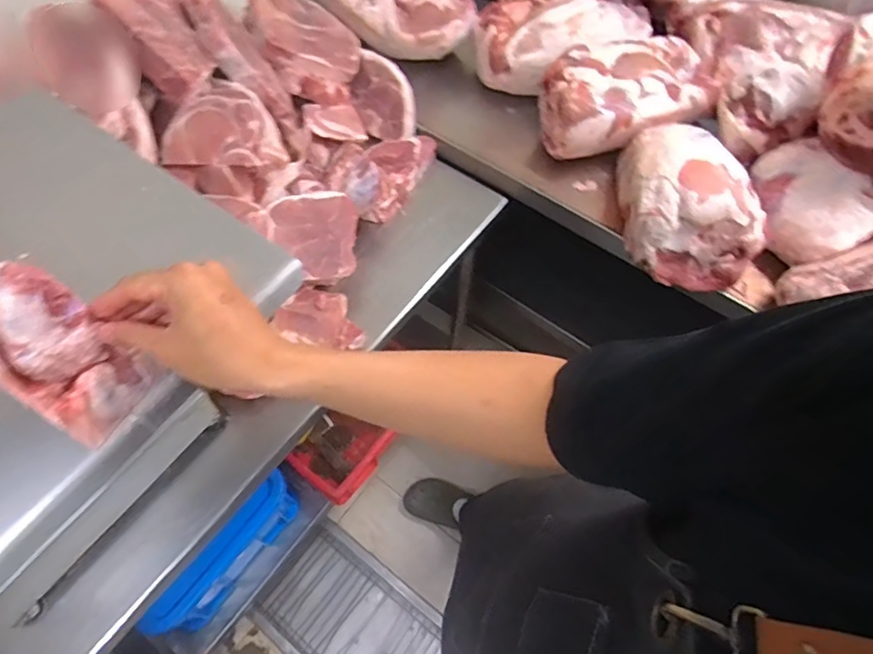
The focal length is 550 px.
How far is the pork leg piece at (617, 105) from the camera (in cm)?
98.5
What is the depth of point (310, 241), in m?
0.826
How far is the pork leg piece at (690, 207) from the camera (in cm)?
88.4
